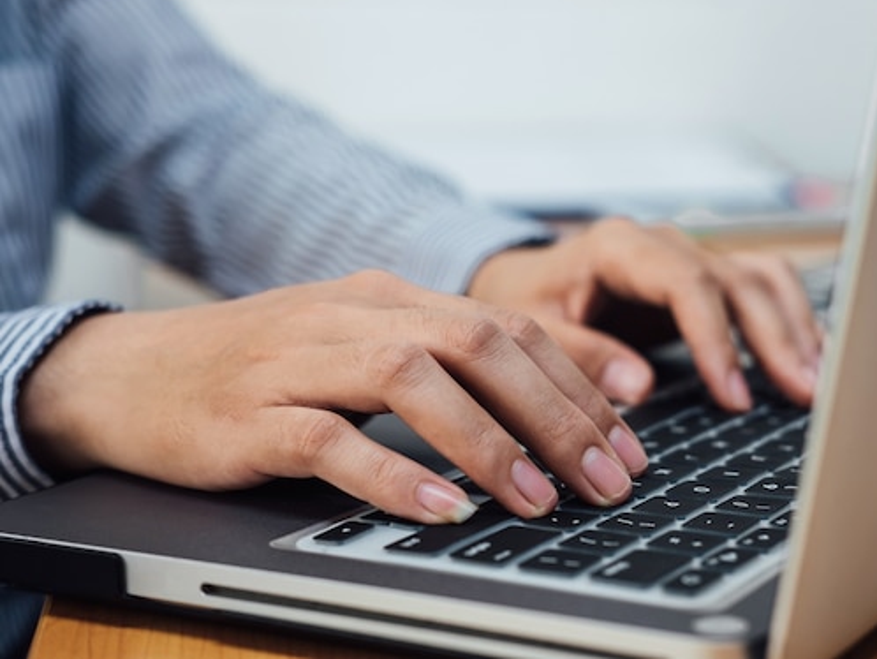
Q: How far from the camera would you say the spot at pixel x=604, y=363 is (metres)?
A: 0.766 m
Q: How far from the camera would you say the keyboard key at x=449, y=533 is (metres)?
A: 0.570 m
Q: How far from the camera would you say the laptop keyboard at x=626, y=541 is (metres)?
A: 0.558 m
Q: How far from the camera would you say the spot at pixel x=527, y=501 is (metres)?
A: 0.587 m
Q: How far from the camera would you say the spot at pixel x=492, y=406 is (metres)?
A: 0.616 m
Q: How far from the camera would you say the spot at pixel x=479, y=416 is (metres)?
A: 0.599 m
